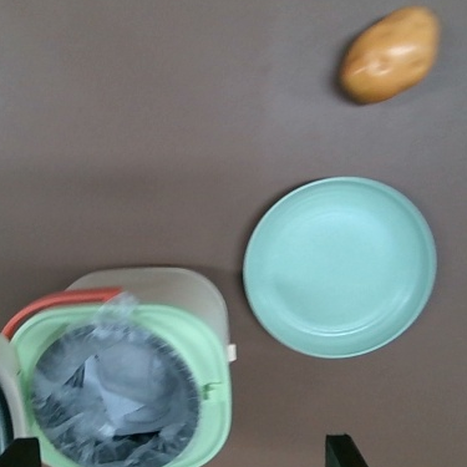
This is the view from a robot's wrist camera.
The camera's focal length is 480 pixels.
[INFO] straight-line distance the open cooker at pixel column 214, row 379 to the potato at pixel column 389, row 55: 32.3 centimeters
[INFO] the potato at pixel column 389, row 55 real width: 6.7 centimeters
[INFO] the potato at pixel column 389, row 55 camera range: 42.7 centimeters
